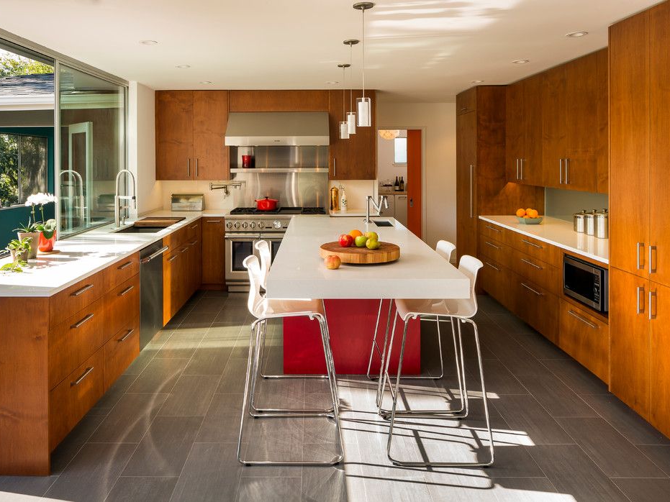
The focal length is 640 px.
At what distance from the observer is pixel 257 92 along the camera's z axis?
751cm

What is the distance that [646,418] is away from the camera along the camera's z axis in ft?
11.7

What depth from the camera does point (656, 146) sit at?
342 cm

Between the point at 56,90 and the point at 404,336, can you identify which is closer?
the point at 404,336

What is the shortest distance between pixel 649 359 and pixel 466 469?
1.28 metres

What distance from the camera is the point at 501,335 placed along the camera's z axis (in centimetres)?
556

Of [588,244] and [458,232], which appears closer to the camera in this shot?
[588,244]

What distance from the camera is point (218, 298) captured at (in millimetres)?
7210

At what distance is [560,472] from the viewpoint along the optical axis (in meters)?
3.04

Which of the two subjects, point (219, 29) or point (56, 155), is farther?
point (56, 155)

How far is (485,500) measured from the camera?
278cm

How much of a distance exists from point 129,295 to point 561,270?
126 inches

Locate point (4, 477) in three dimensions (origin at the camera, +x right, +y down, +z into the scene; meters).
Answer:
(-1.56, 1.07, 3.01)

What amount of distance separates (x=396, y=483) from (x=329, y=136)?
5179mm

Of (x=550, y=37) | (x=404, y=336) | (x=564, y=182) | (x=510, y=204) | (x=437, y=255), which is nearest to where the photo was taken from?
(x=404, y=336)

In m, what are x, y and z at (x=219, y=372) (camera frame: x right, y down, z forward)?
(-0.82, 0.87, 4.56)

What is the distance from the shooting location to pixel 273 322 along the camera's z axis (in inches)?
237

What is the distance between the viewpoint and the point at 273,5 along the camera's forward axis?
3.66m

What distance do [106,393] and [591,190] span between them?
398cm

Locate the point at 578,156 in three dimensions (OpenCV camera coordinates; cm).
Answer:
(206, -80, 540)

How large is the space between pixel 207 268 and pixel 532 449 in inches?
196

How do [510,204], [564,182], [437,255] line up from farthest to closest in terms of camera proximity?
[510,204] > [564,182] > [437,255]

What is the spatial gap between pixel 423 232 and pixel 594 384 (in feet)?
17.5
